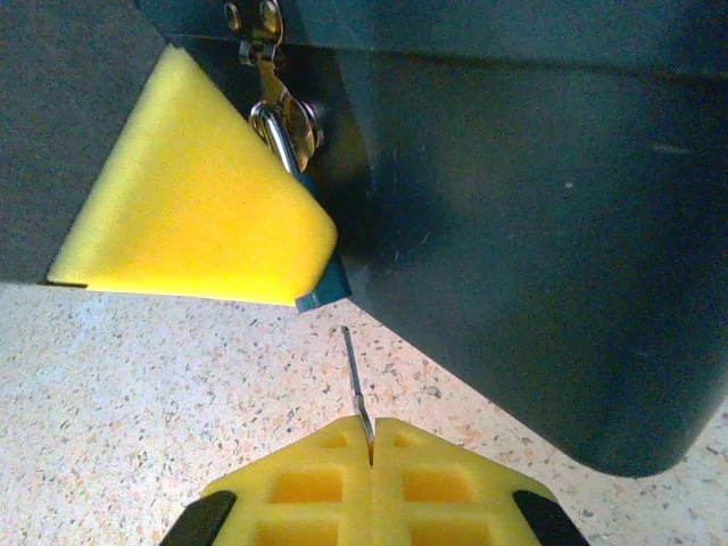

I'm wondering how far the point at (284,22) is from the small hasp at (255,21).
0.009m

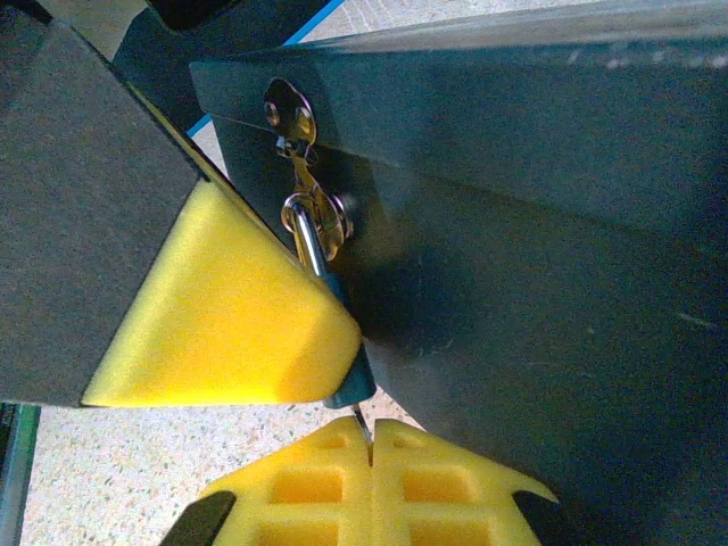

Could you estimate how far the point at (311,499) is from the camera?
0.074m

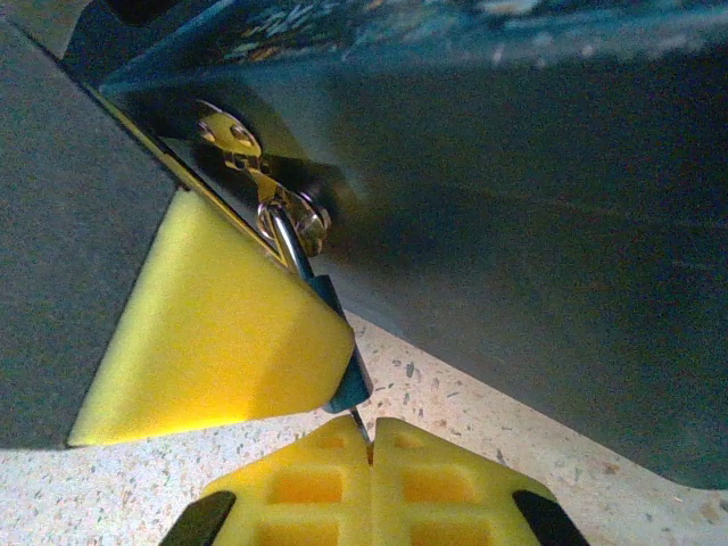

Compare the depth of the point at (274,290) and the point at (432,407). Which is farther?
the point at (432,407)

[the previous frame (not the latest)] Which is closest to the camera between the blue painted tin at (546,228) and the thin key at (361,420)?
the blue painted tin

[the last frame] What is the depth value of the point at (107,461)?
0.212m

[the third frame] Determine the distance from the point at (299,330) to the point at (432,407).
0.077m

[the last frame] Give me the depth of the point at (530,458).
0.111m

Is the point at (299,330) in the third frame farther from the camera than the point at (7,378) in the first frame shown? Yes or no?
no

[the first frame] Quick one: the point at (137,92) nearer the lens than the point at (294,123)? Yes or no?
yes

